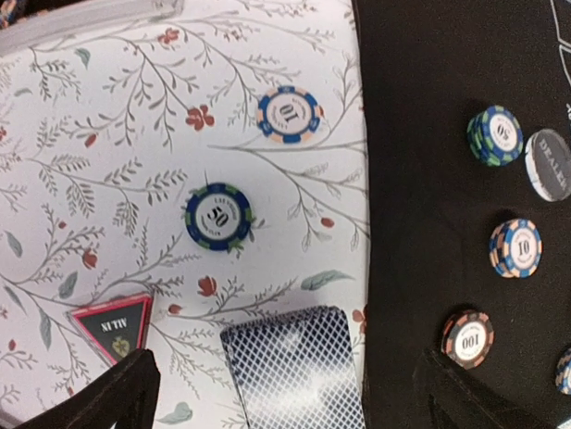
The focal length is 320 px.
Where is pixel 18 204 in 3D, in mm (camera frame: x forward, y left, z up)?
(176, 197, 7)

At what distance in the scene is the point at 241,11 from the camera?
20.1cm

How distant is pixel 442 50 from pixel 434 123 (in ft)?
0.223

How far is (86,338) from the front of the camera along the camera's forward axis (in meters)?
0.164

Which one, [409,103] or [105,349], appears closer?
[105,349]

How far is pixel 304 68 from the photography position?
0.197 meters

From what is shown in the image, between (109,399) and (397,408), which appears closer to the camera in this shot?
(109,399)

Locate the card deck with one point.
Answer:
(293, 368)

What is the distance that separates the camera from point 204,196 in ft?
0.595

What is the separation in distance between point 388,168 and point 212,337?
14.9 cm

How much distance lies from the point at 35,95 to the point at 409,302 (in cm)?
31.5

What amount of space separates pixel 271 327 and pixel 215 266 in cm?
5.0

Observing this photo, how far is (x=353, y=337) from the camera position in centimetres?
17.8

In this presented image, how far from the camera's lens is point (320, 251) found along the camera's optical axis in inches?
7.22

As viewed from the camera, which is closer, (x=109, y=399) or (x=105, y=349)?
(x=109, y=399)

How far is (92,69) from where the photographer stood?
19.1 cm

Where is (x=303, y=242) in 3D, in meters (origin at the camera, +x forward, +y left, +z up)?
(0.184, -0.010, -0.016)

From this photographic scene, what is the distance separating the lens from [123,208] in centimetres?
18.0
